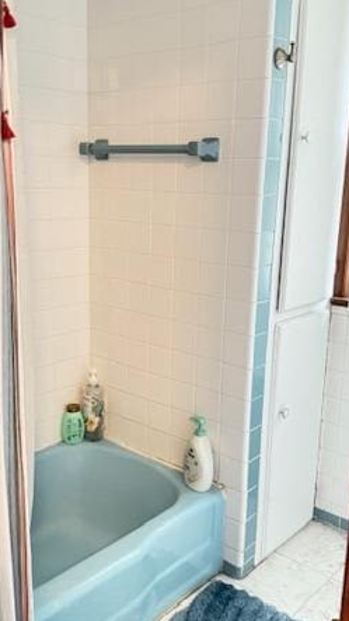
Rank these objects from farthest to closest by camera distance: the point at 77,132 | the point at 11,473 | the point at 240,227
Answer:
the point at 77,132
the point at 240,227
the point at 11,473

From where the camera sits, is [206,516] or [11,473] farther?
[206,516]

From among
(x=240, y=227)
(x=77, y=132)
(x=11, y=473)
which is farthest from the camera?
(x=77, y=132)

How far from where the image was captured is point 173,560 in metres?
1.90

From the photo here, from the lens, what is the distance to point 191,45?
1.90 meters

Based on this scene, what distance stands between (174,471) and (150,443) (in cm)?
16

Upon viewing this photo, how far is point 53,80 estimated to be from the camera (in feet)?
7.00

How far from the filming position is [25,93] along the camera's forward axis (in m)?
2.06

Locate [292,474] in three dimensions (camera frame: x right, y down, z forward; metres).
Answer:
(0.44, 0.61, 2.26)

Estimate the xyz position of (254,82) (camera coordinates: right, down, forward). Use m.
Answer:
(0.23, -0.65, 1.79)

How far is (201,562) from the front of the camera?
2.02 m

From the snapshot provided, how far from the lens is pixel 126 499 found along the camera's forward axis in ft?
7.32

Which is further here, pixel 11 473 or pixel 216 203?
pixel 216 203

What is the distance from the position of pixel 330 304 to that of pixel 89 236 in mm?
957

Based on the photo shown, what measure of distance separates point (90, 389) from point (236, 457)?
674 millimetres

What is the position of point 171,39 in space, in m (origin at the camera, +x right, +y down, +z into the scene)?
(-0.01, -0.85, 1.95)

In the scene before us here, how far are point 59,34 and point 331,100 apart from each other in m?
0.95

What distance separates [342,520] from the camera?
2.42m

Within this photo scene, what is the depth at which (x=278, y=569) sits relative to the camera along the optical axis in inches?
85.5

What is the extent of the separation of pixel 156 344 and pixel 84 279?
0.42 meters

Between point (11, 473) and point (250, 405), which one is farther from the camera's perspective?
point (250, 405)

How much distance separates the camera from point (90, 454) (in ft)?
7.60

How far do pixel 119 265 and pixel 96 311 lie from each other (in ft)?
0.78
